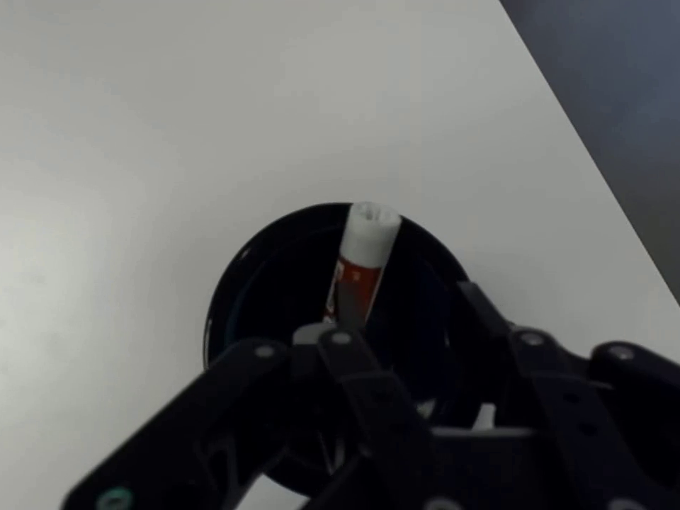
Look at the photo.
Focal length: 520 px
**I need the actual distance from the surface at (x=267, y=25) to the surface at (x=586, y=270), not the on-screen one. Round it.**
9 in

**I need the actual distance from the surface at (x=588, y=213) to the surface at (x=380, y=104), not the on-screen one. Round it.**
6 in

**I need the actual distance from the surface at (x=514, y=37) to the surface at (x=63, y=262), not the on-screen one. Round it.**
12 in

